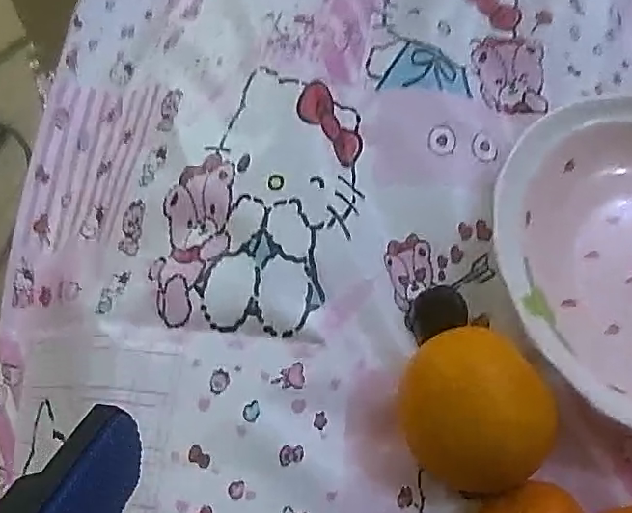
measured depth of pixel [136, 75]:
34 cm.
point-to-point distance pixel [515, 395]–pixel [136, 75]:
28 cm.
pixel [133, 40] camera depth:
35 cm.
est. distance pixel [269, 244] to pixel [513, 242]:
11 cm.
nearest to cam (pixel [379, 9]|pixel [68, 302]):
Pixel [68, 302].
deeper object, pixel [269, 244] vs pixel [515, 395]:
Pixel [269, 244].
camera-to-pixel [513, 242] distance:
25 cm.
